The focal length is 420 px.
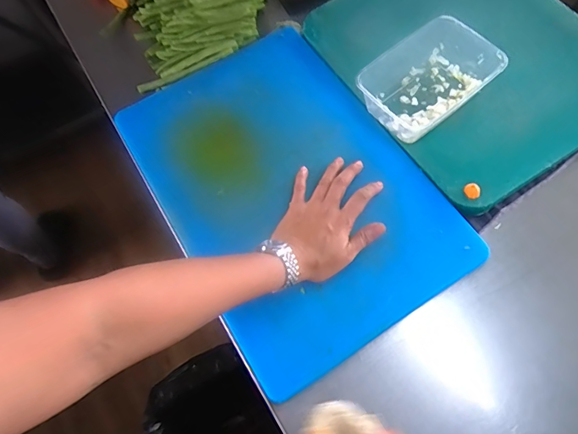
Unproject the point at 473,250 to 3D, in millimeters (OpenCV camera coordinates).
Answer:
(215, 39, 484)

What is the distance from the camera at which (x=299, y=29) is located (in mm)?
662

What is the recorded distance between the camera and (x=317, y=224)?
0.48 meters

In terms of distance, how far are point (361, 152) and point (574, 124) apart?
0.28 meters

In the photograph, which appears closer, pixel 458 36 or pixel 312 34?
pixel 458 36

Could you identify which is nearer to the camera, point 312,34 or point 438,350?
point 438,350

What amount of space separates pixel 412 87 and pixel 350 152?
0.13 m

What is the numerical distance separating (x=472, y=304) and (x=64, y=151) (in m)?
1.35

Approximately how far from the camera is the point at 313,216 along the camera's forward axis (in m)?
0.49

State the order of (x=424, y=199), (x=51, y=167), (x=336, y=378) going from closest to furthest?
(x=336, y=378) < (x=424, y=199) < (x=51, y=167)

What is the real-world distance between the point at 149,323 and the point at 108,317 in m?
0.04

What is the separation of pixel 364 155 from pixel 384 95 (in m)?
0.10

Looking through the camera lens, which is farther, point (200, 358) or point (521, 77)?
point (200, 358)

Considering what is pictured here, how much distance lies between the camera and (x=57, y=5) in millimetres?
1110

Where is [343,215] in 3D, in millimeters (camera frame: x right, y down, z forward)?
(64, -2, 488)

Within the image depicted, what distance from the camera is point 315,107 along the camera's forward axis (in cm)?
58.2

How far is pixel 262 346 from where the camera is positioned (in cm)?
46.0

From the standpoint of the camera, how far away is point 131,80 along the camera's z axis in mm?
719

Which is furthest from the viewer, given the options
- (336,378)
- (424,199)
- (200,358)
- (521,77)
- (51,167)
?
(51,167)

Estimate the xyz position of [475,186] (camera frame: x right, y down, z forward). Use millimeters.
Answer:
(225, -37, 503)

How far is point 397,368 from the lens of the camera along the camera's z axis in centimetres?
46.5

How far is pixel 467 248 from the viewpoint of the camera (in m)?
0.48

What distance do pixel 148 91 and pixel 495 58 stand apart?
1.587 ft
